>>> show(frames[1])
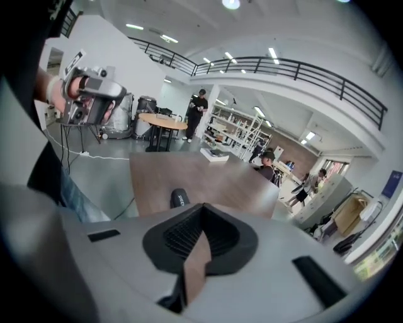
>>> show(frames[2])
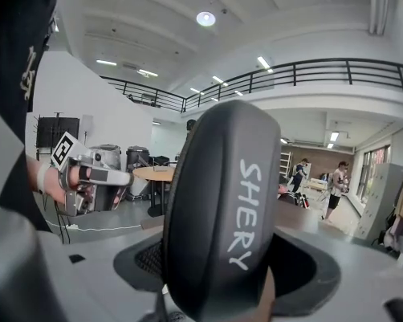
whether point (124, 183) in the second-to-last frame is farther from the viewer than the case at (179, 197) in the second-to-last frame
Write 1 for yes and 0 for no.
1
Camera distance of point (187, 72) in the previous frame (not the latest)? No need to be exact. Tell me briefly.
That's 4.8 m.
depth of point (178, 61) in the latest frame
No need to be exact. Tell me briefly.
Roughly 5.4 m from the viewpoint.
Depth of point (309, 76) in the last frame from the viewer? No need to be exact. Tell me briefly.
That's 1.8 m.
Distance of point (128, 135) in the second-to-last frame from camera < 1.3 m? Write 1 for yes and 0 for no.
0
